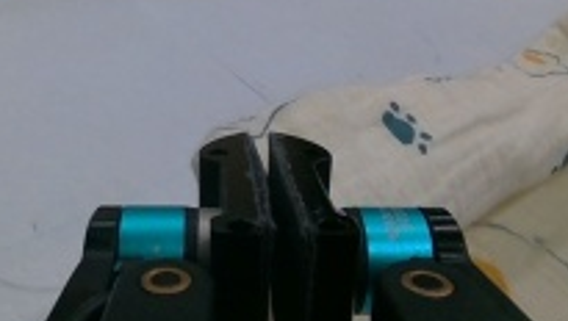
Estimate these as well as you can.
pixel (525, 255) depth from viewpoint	0.24 m
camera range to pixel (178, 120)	0.25 m
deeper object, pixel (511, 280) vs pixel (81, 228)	Pixel (511, 280)
